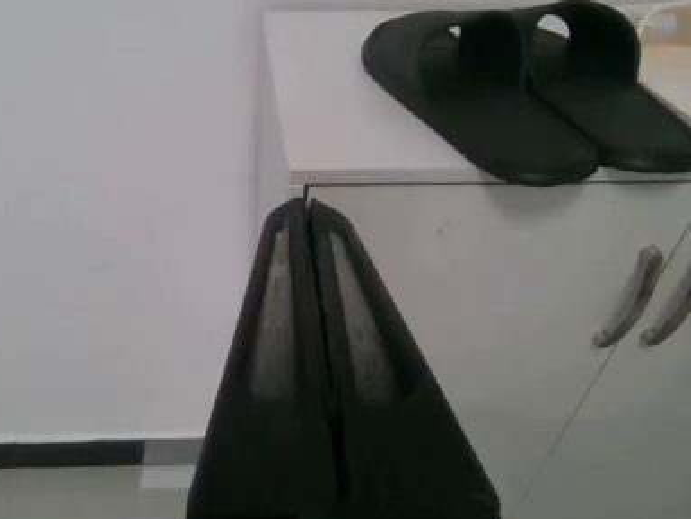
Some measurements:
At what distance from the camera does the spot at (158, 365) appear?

86.8 centimetres

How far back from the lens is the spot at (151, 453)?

99.4 centimetres

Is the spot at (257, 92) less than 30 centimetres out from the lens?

no

